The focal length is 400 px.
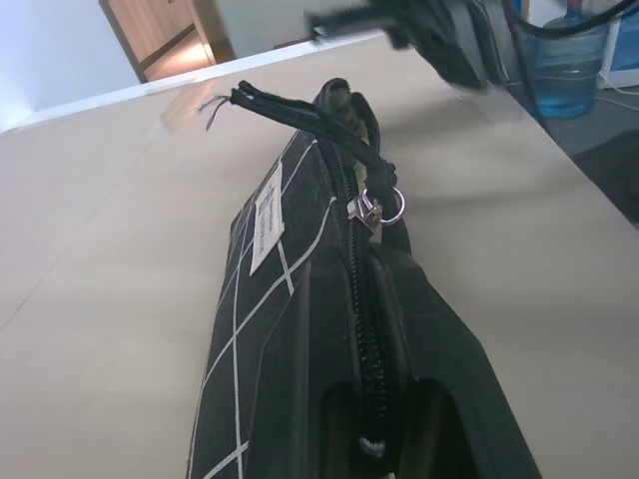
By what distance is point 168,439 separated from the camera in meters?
0.174

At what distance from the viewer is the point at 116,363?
21.9cm

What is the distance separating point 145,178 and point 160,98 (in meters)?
0.307

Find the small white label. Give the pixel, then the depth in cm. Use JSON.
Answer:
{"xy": [266, 217], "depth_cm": 17.7}

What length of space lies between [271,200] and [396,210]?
3.33 inches

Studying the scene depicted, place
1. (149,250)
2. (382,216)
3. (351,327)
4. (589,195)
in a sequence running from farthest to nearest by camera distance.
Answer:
(149,250) > (589,195) > (382,216) > (351,327)

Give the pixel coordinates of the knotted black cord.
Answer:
(299,113)

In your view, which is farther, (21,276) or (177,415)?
(21,276)

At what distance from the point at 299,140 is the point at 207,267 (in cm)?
12.8

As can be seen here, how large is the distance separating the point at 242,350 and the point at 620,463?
132 mm

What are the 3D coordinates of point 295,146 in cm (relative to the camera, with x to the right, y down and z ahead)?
(-1.1, -4.3, 17.7)

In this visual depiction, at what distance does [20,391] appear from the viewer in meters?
0.223

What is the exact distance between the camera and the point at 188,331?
0.730 ft

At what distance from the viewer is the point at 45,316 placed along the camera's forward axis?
0.901 ft

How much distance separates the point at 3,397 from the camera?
0.222 m

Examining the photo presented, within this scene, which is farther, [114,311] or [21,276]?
[21,276]

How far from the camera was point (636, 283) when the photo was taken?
0.566 feet

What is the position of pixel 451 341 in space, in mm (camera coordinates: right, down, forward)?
(21, 16, 62)

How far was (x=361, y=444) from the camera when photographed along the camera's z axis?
0.200 feet
